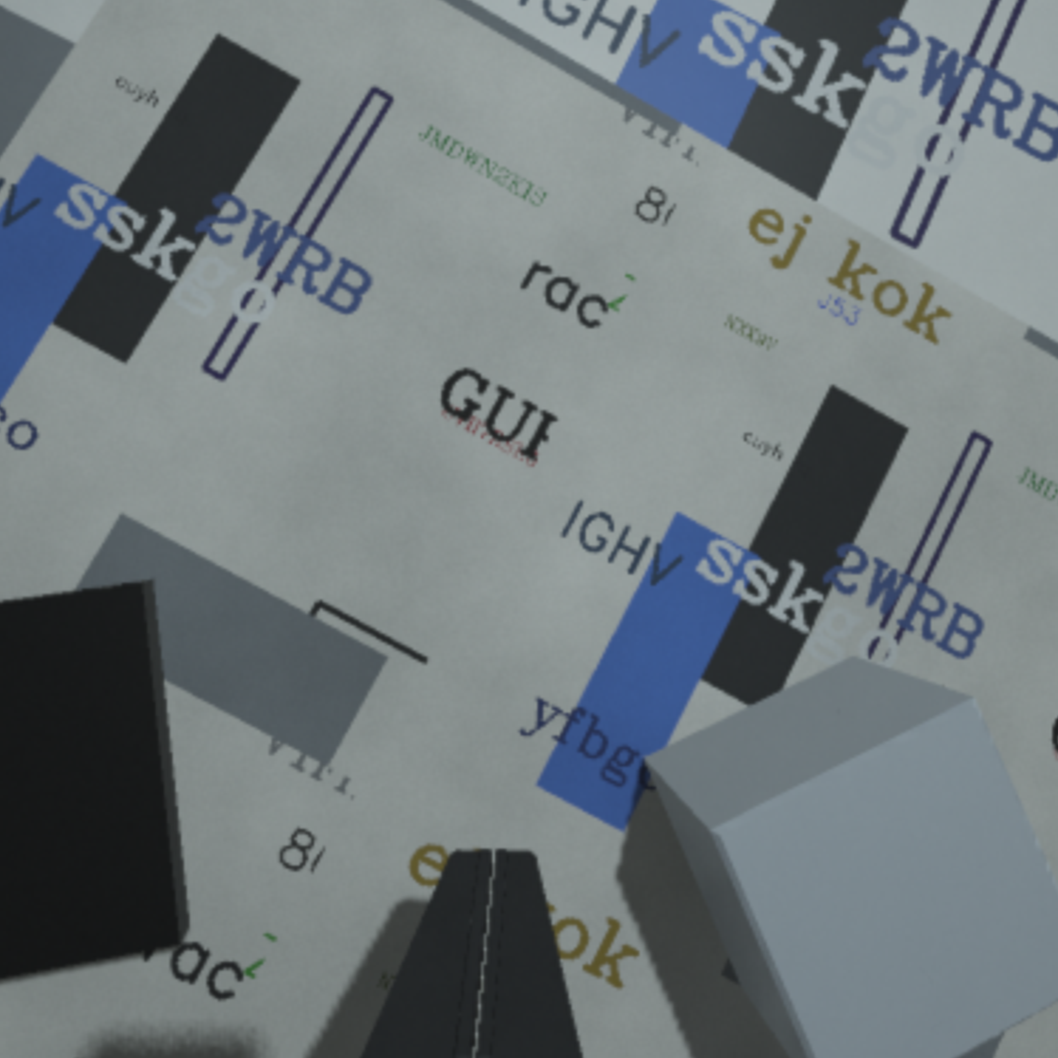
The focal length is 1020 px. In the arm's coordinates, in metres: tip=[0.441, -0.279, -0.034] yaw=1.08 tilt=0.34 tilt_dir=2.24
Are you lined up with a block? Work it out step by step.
Block: pixel (872, 872)
Where the gripper would land: (473, 771)
Error right in the picture ≈ 0.066 m
Error up in the picture ≈ -0.005 m
Picture right, in the arm's axes = (cos(yaw), sin(yaw)) = (cos(1.08), sin(1.08)) = (0.471, 0.882)
Picture up, in the arm's axes = (-sin(yaw), cos(yaw)) = (-0.882, 0.471)
Move = error right × picture right + error up × picture up = 0.066 × (0.471, 0.882) + (-0.005) × (-0.882, 0.471) = (0.035, 0.056) m
Goal = tip + move = (0.441, -0.279) + (0.035, 0.056) = (0.476, -0.223) m
Length of the move = √(0.035² + 0.056²) = 0.066 m
Lined up (within 0.02 m)? 0.066 ≥ 0.02, so no
